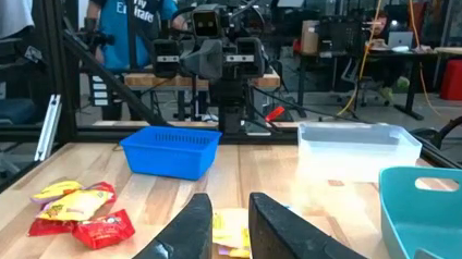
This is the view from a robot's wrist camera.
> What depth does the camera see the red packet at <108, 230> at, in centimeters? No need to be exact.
42 centimeters.
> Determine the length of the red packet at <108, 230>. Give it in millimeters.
65 millimeters.
